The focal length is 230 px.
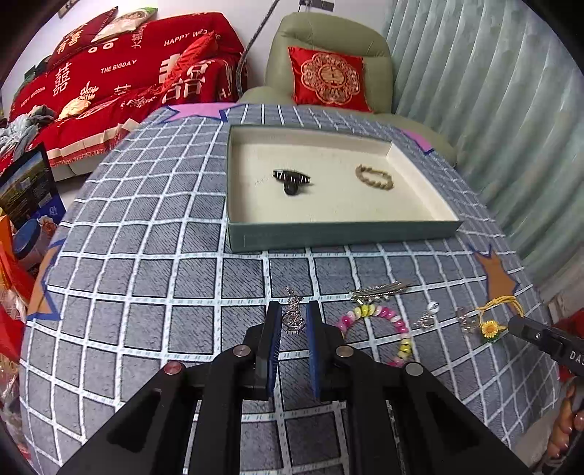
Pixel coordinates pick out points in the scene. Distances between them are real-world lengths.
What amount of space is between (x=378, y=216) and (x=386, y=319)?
0.128m

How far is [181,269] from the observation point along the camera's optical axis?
171mm

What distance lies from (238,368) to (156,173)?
10.97 inches

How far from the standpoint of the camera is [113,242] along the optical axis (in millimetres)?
170

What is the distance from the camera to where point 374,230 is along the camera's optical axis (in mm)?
208

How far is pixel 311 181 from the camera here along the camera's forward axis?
0.270 m

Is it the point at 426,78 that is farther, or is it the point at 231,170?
the point at 426,78

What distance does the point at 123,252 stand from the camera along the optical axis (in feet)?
0.547

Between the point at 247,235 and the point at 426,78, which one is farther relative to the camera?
the point at 426,78

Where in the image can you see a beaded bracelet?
(380, 331)

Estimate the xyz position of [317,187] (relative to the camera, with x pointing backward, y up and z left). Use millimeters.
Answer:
(-264, 76, -28)

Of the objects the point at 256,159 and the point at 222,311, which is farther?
the point at 256,159

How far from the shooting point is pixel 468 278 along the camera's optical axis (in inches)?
8.76

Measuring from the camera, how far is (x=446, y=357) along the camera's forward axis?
0.157 m

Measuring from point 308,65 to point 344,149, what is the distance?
86.8 centimetres

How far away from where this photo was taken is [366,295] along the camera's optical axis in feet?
0.593

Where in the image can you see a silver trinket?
[293,317]

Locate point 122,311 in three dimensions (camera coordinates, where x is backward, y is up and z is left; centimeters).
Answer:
(-13.6, -4.9, 13.8)

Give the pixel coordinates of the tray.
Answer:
[339,234]

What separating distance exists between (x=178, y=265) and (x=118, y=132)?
1005mm
